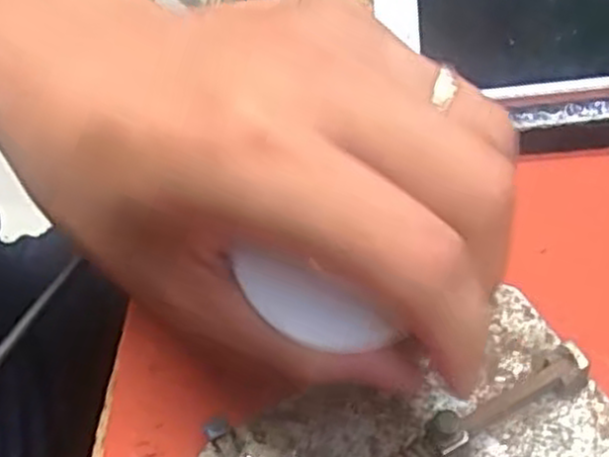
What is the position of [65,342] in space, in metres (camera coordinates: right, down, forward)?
(-0.128, 0.064, 0.444)

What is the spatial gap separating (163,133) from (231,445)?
0.344 ft

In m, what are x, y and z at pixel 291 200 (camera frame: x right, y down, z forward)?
(-0.002, -0.005, 0.156)

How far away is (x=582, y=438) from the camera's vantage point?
21.4 centimetres

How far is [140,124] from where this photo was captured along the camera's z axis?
17.2 centimetres

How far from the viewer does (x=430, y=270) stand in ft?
0.52

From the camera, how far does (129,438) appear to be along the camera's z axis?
0.810 ft

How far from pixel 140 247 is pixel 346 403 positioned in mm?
87

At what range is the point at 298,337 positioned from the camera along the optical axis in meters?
0.19

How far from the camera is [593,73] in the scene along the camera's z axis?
10.57 inches

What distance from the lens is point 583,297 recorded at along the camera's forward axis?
9.71 inches

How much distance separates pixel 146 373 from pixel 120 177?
0.331 feet

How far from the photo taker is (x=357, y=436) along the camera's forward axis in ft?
0.75

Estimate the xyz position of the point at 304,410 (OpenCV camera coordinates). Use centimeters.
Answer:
(0.1, 5.7, 23.7)

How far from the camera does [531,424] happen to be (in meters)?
0.22
